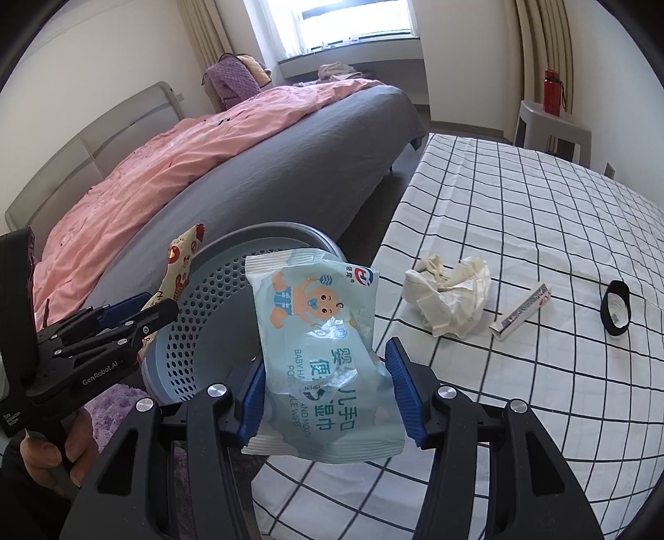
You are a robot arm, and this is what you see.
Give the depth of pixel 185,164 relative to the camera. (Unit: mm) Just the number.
458

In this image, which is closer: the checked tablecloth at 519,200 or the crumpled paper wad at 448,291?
crumpled paper wad

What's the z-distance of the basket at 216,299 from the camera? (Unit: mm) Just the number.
368

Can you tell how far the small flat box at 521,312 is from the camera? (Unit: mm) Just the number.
178

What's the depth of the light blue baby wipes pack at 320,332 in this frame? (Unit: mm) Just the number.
103

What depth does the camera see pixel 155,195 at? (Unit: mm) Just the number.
425

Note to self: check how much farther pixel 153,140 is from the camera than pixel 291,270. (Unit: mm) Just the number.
1346

